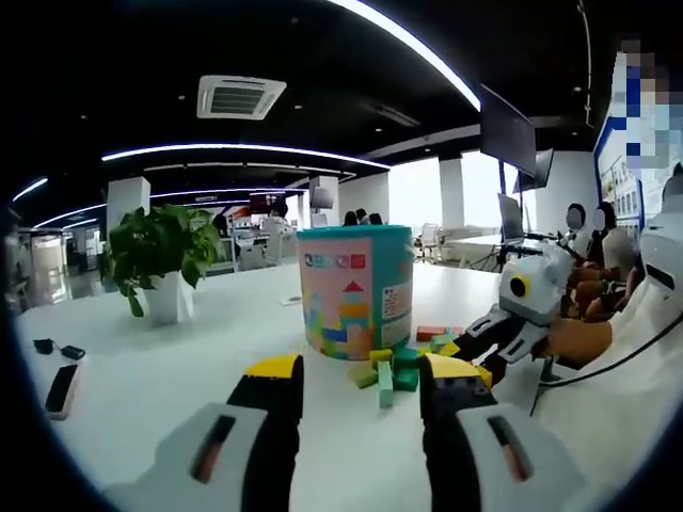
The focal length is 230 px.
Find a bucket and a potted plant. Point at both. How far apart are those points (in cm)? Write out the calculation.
Bucket: at (356, 267), depth ≈ 30.4 cm
Potted plant: at (162, 250), depth ≈ 34.4 cm
Offset in the image plane ≈ 41.0 cm
Depth offset = 34.4 - 30.4 = 4.0 cm
Straight-line distance = √(offset in the image plane² + depth offset²) = √(41.0² + 4.0²) = 41.2 cm
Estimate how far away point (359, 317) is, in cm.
31.6
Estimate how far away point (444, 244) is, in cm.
446.7
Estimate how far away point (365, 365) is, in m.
0.29
